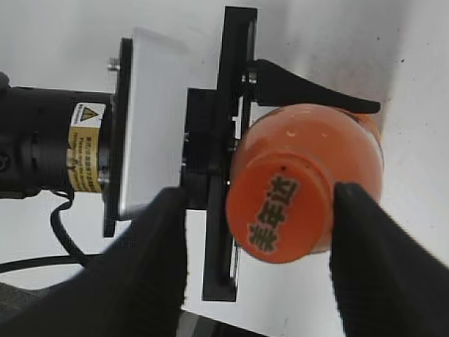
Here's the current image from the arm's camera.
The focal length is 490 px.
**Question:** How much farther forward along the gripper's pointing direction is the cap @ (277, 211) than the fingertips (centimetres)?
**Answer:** 1.2 centimetres

